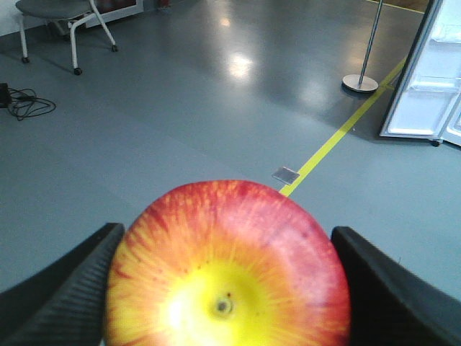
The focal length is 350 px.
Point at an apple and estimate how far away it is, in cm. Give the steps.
Position in the image: (225, 263)
Endpoints: (112, 263), (340, 263)
Size in pixels = 340 - 112 = 228 px
True size ~ 6.2 cm
Depth = focal length * true size / size in pixels = 350 * 6.2 / 228 = 9.5 cm
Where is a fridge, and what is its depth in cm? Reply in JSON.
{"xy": [425, 106], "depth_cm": 204.7}
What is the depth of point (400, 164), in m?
2.05
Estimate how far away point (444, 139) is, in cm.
223.5
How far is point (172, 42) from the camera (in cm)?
335.6
